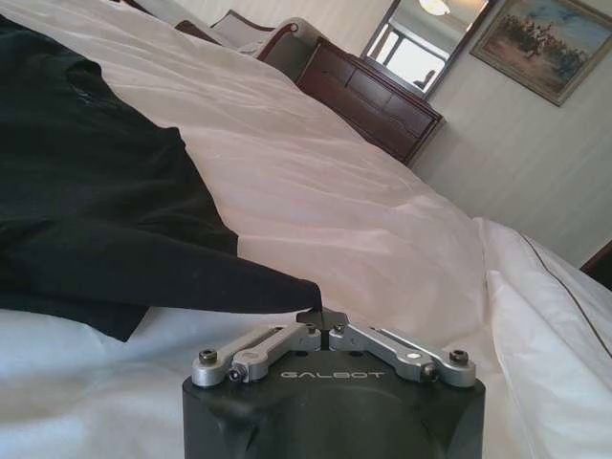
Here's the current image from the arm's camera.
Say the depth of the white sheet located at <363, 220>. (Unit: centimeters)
~60.7 centimeters

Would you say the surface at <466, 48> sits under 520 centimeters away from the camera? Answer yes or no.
yes

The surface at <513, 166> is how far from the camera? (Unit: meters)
~2.949 meters

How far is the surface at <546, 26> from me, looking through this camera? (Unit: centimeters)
~267.9 centimeters

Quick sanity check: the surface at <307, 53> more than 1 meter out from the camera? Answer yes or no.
yes

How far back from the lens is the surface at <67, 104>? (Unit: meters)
~0.390 meters

